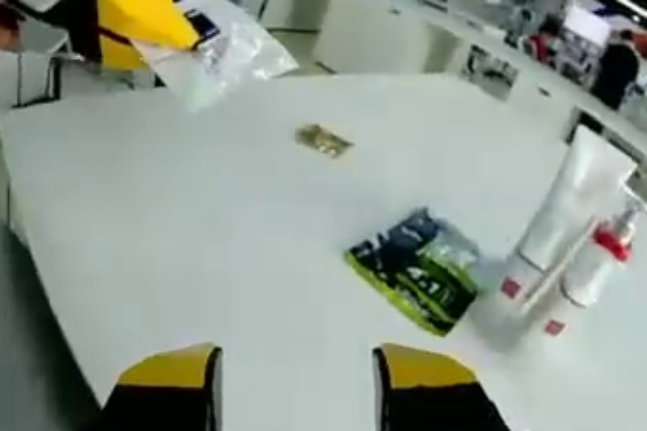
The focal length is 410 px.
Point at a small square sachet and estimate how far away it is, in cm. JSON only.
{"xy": [324, 140], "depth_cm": 52.5}
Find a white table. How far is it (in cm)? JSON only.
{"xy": [257, 276], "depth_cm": 30.5}
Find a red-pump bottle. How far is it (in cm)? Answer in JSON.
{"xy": [588, 276], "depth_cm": 24.7}
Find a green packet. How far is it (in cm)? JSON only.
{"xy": [416, 261], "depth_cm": 36.4}
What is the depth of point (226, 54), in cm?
17.3
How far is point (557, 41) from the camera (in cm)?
400.8
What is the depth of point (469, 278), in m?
0.36
